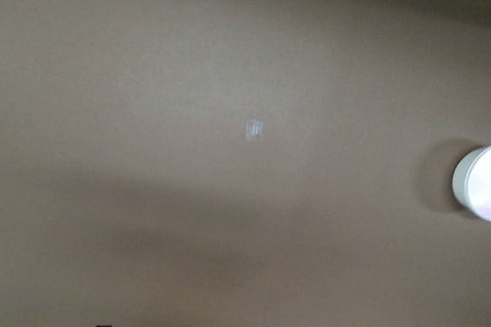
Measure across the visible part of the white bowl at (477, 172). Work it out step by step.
True size ≈ 10.0 cm
Opposite edges: (476, 149), (476, 215)
Size in the image = 215 − 149 = 66 px
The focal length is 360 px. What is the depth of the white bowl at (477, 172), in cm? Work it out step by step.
Distance = focal length × true size ÷ size in the image = 360 × 10.0 ÷ 66 = 54.5 cm
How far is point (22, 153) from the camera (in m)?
0.53
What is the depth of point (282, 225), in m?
0.56
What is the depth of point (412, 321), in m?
0.61
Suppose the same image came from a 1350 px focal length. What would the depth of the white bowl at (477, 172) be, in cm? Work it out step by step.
Distance = focal length × true size ÷ size in the image = 1350 × 10.0 ÷ 66 = 204.5 cm
